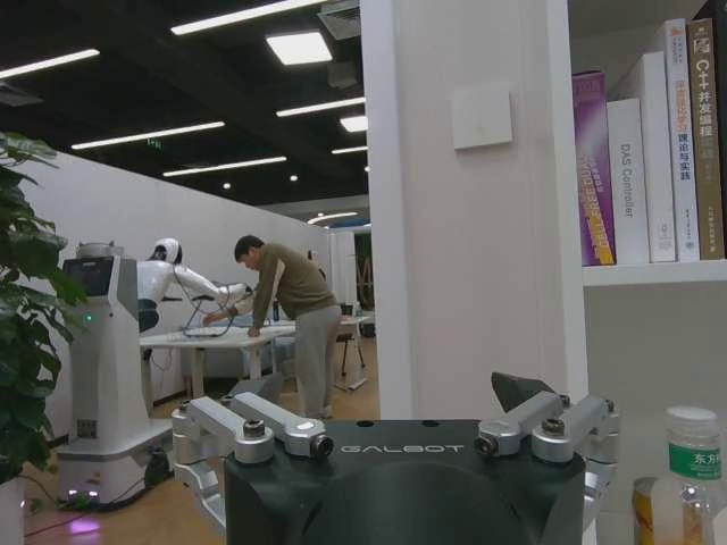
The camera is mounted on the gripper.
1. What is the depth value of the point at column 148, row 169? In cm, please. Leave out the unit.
711.4
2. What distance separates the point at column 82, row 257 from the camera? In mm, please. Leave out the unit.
2279
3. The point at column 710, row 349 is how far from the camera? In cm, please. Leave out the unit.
59.6
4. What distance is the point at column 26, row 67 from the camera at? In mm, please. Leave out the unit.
4710
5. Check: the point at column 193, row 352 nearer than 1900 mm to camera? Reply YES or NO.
NO
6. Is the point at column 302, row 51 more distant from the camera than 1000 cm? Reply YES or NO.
NO
